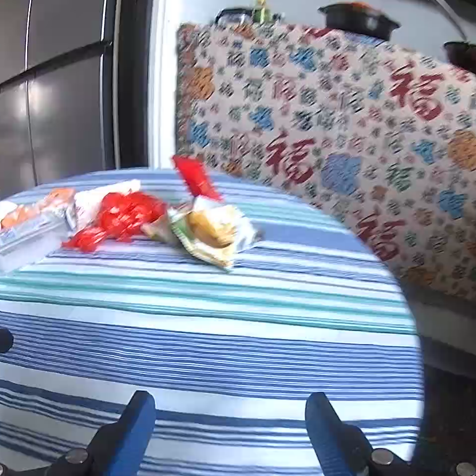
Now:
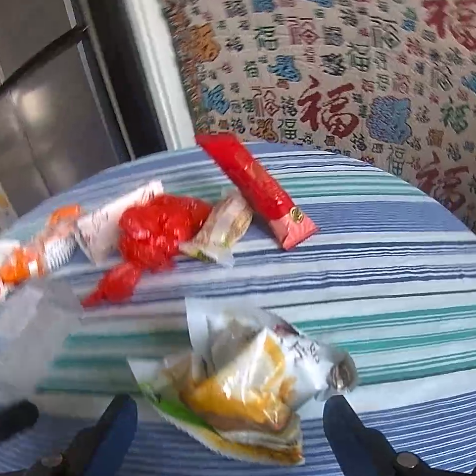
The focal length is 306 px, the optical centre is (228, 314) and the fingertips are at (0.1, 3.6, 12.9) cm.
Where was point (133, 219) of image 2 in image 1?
[112, 200]
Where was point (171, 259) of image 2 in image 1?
[132, 235]
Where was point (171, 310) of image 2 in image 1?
[124, 265]
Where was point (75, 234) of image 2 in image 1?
[68, 207]
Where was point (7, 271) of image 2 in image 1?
[9, 222]
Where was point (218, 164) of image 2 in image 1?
[183, 178]
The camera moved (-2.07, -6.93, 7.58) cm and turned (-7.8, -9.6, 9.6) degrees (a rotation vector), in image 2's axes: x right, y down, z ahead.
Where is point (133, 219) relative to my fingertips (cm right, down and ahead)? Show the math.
Match in image 1: (112, 200)
Lens distortion: too large to triangulate
Estimated depth ≈ 21.4 cm
Right of the camera ≈ -7.1 cm
Down from the camera ≈ -7.1 cm
From the fingertips = (right, down, depth) − fingertips = (-7.1, -7.1, 21.4) − (0.1, 3.6, 12.9) = (-7.2, -10.7, 8.5) cm
Is that point where the fingertips would close? no
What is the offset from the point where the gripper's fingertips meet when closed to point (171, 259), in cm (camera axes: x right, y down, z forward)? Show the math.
Match in image 1: (132, 235)
Lens distortion: small
Corrected for the turn = (132, 235) rotated by (7.8, 9.6, -9.6) degrees = (168, 206)
Parallax in y = 206 − 259 = -53 px
Pixels from centre = 206 − 314 = -108 px
Depth = (focal length × move down − pixels from centre × move ahead) / parallax = (306 × (-6.93) − (-108) × 7.58) / (-53) = (-2120.58 − (-818.64)) / (-53) = -1301.94 / (-53) = 24.6 cm
Right of the camera = (x − centre x) × depth / focal length = (171 − 228) × 24.6 / 306 = -4.6 cm
Down from the camera = (y − centre y) × depth / focal length = (259 − 314) × 24.6 / 306 = -4.4 cm
From the fingertips = (right, down, depth) − fingertips = (-4.6, -4.4, 24.6) − (0.1, 3.6, 12.9) = (-4.7, -8.0, 11.7) cm
Is that point where the fingertips would close? no
